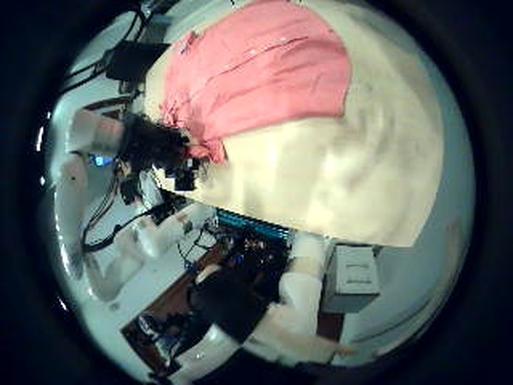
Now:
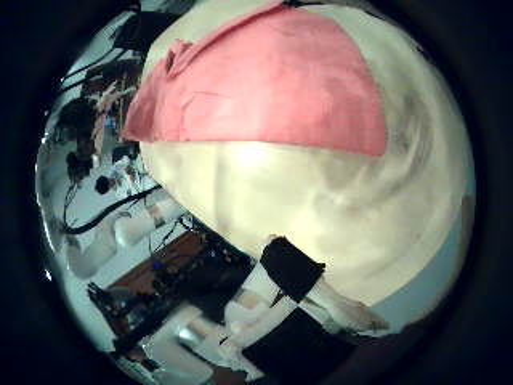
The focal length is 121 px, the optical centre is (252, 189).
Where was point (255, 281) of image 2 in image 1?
[303, 247]
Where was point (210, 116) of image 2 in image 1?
[234, 107]
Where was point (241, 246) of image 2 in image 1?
[277, 219]
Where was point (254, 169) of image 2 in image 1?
[278, 135]
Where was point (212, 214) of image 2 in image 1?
[244, 196]
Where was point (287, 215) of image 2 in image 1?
[314, 163]
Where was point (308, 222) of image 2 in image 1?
[331, 162]
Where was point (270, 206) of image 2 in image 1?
[297, 161]
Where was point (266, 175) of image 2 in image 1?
[289, 136]
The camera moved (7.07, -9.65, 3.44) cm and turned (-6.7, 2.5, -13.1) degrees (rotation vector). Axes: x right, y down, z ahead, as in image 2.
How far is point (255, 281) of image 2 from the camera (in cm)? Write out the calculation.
In image 1: (303, 247)
Lens distortion: too large to triangulate
Estimated depth ≈ 25.9 cm
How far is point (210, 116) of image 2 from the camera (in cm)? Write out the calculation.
In image 1: (234, 107)
Lens distortion: too large to triangulate
Estimated depth ≈ 19.6 cm
